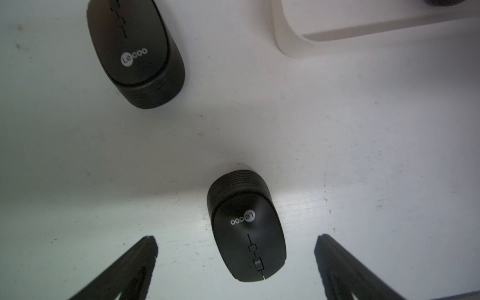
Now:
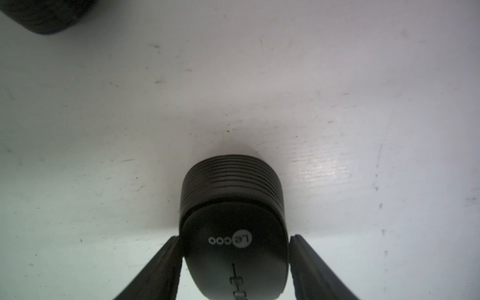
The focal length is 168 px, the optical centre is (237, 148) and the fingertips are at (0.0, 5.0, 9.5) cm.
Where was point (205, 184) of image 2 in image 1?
[223, 189]
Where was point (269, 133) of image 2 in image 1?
[262, 165]
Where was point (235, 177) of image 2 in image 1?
[242, 181]
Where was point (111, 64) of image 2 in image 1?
[173, 123]
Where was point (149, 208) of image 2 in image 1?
[182, 215]
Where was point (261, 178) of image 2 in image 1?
[257, 181]
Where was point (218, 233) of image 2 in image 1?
[235, 216]
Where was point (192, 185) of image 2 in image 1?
[215, 193]
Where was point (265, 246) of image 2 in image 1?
[264, 219]
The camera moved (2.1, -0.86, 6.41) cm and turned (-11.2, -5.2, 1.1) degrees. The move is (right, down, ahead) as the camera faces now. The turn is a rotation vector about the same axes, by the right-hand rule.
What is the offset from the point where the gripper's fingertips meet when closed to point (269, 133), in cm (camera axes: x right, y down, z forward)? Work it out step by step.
Same point in image 1: (262, 165)
Lens distortion: small
With the camera's turn undone = (262, 165) rotated by (11.2, 5.2, -1.1) degrees = (278, 131)
Parallax in x = 278 − 269 = 9 px, too small to triangulate
Estimated depth ≈ 9.4 cm
Right of the camera = (x − centre x) × depth / focal length = (269 − 237) × 9.4 / 168 = 1.8 cm
Down from the camera = (y − centre y) × depth / focal length = (133 − 148) × 9.4 / 168 = -0.8 cm
Offset = (right, down, depth) − fingertips = (1.8, -0.8, 9.4) − (0.0, 5.0, 9.5) = (1.8, -5.8, -0.1) cm
Would the fingertips close on that exact spot? no
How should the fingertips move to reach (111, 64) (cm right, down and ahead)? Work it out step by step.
Same point in image 1: (173, 123)
Lens distortion: small
With the camera's turn undone = (173, 123) rotated by (11.2, 5.2, -1.1) degrees = (187, 90)
Parallax in x = 187 − 111 = 76 px
Pixels from centre = 187 − 237 = -50 px
Depth = (focal length × move right − pixels from centre × move ahead) / parallax = (168 × 2.1 − (-50) × 6.41) / 76 = (352.8 − (-320.5)) / 76 = 673.3 / 76 = 8.9 cm
Right of the camera ≈ -6.6 cm
Down from the camera ≈ -4.2 cm
Offset = (right, down, depth) − fingertips = (-6.6, -4.2, 8.9) − (0.0, 5.0, 9.5) = (-6.6, -9.2, -0.6) cm
Would the fingertips close on that exact spot? no
